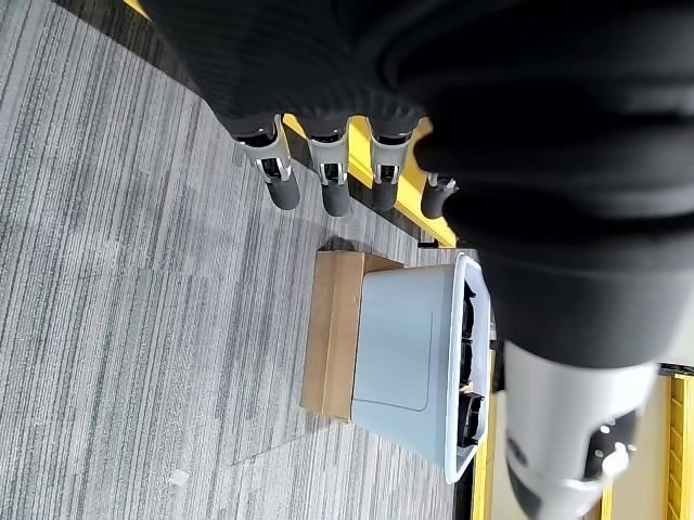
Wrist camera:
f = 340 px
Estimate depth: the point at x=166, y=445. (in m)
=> Estimated at 0.649 metres.
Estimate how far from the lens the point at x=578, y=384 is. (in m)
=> Estimated at 0.070 metres.
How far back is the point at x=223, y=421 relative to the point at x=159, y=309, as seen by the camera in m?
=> By about 0.118 metres.
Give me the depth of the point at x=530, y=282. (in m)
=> Roughly 0.065 metres.
